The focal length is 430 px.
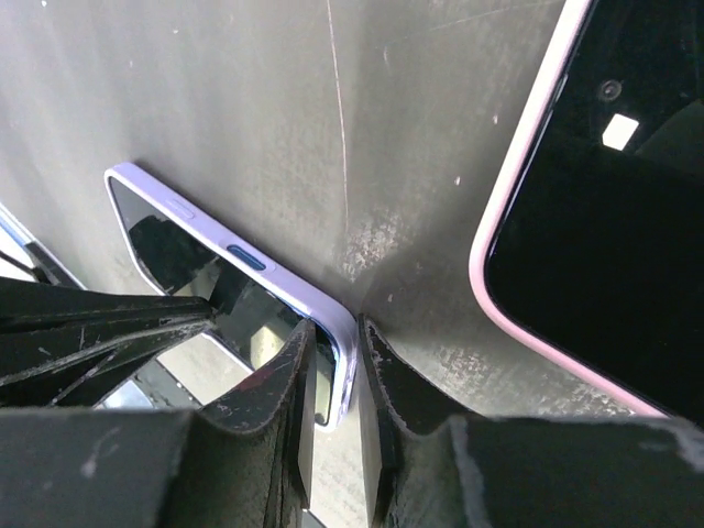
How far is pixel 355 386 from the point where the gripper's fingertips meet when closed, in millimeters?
36

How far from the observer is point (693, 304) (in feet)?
0.20

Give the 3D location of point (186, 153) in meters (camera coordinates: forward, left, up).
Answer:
(0.168, 0.065, 0.045)

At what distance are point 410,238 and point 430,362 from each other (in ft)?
0.15

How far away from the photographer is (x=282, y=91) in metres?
0.12

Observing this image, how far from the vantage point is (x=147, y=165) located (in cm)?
19.7

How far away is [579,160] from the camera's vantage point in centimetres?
6.3

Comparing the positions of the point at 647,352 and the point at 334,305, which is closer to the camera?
the point at 647,352

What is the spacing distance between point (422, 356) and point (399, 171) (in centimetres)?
6.2

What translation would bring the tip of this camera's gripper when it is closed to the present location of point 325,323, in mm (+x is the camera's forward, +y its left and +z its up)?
(-3, 5, 1)

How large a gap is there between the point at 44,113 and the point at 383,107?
248mm

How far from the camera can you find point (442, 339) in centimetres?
12.7

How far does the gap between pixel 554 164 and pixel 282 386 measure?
6.4cm

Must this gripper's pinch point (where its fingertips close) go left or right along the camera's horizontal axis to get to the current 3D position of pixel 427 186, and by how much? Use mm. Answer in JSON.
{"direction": "right", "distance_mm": 22}

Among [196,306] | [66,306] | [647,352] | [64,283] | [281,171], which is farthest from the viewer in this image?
[64,283]

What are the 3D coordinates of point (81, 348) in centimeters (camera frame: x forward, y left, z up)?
(15.4, 9.7, -2.9)

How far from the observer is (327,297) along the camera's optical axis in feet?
0.50

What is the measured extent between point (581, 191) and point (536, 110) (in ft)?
0.05

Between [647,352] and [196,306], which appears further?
[196,306]

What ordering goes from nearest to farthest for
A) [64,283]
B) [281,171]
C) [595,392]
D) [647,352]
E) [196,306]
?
[647,352]
[595,392]
[281,171]
[196,306]
[64,283]

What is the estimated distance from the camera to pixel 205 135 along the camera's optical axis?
153 millimetres

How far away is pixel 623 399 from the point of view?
73 millimetres

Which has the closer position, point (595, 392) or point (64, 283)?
point (595, 392)

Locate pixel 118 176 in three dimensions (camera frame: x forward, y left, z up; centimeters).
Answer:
(19.8, 10.8, 4.2)

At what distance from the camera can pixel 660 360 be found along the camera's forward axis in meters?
0.07

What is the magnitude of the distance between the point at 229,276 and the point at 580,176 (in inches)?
5.44

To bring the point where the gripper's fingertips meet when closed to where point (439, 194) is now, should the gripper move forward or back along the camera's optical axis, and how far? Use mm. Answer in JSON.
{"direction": "back", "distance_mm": 47}
